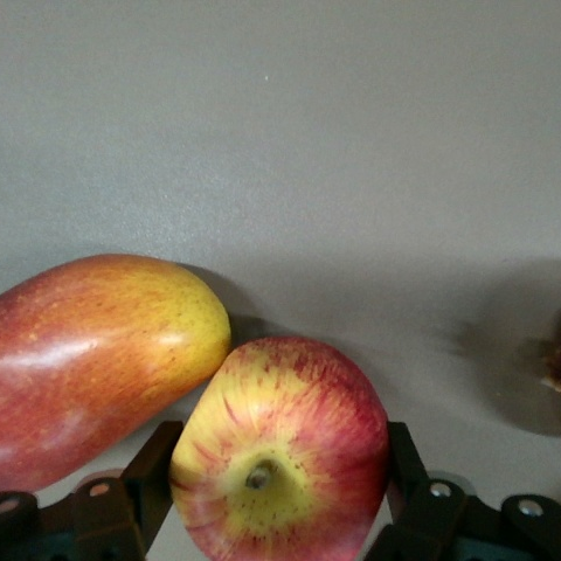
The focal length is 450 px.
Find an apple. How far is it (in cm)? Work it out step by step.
Position in the image: (279, 464)
Edge pixels: (174, 448), (388, 448)
Size in the image = 388 - 174 = 214 px
Real size ~ 6.4 cm
Depth = focal length * real size / size in the image = 450 * 6.4 / 214 = 13.5 cm
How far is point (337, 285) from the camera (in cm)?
18.7
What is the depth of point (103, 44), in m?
0.184
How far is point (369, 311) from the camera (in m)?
0.188
